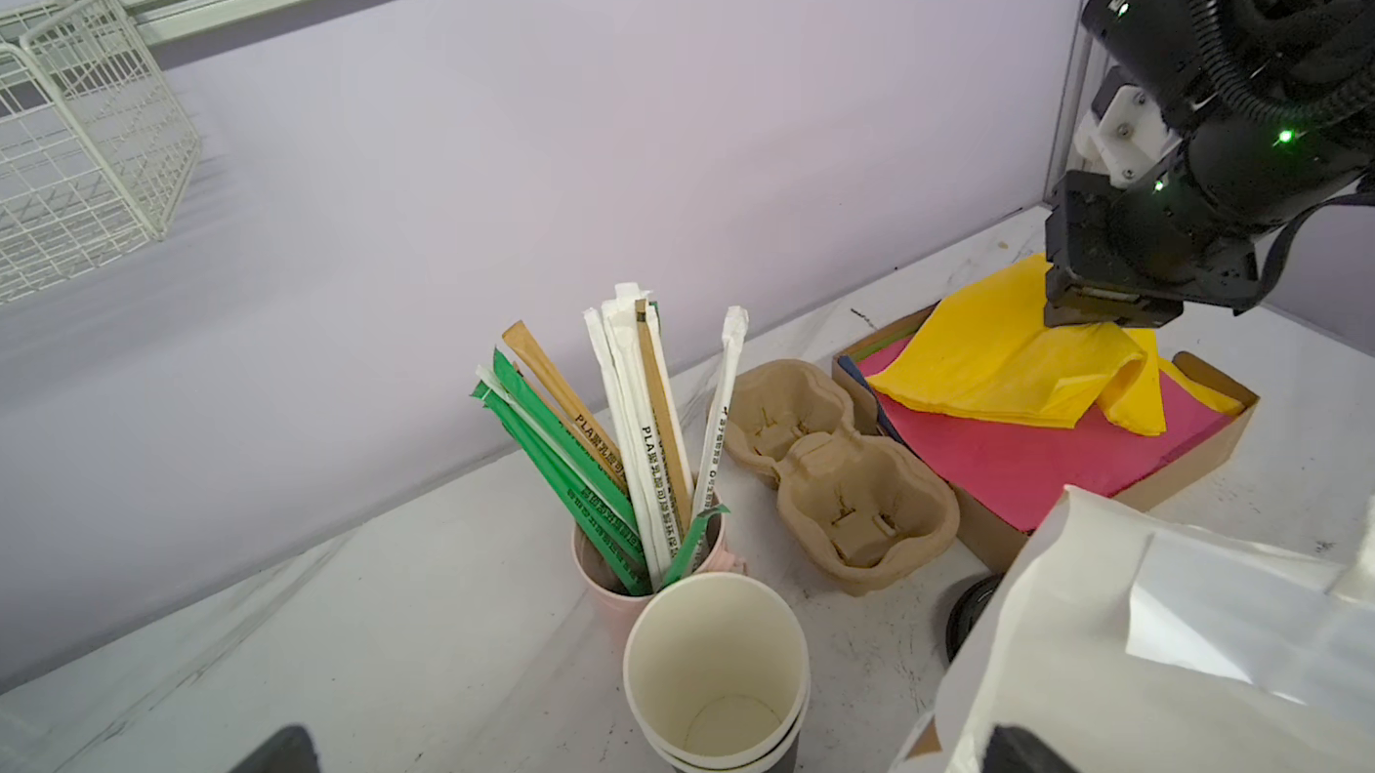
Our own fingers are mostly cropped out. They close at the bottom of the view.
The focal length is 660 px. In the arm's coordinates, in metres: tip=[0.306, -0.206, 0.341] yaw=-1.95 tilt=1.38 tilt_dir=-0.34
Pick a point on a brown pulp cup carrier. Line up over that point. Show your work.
Brown pulp cup carrier: pixel (867, 508)
Spot straight below the gripper: below the picture
Gap right in the picture ≈ 0.103 m
Gap up in the picture ≈ 0.295 m
Picture right, in the arm's axes = (cos(yaw), sin(yaw)) = (cos(-1.95), sin(-1.95)) = (-0.370, -0.929)
Picture up, in the arm's axes = (-sin(yaw), cos(yaw)) = (0.929, -0.370)
Move = gap right × picture right + gap up × picture up = 0.103 × (-0.370, -0.929) + 0.295 × (0.929, -0.370) = (0.236, -0.205) m
Target = tip + move = (0.306, -0.206) + (0.236, -0.205) = (0.542, -0.411) m
Distance to move = √(0.236² + (-0.205)²) = 0.313 m
Lined up to begin with (within 0.02 m)? 0.313 ≥ 0.02, so no
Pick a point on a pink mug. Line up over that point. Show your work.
Pink mug: pixel (613, 606)
Spot straight below the gripper: below the picture
Gap right in the picture ≈ -0.065 m
Gap up in the picture ≈ 0.177 m
Picture right, in the arm's axes = (cos(yaw), sin(yaw)) = (cos(-1.95), sin(-1.95)) = (-0.370, -0.929)
Picture up, in the arm's axes = (-sin(yaw), cos(yaw)) = (0.929, -0.370)
Move = gap right × picture right + gap up × picture up = -0.065 × (-0.370, -0.929) + 0.177 × (0.929, -0.370) = (0.188, -0.005) m
Target = tip + move = (0.306, -0.206) + (0.188, -0.005) = (0.494, -0.211) m
Distance to move = √(0.188² + (-0.005)²) = 0.188 m
Lined up to begin with (within 0.02 m)? 0.188 ≥ 0.02, so no
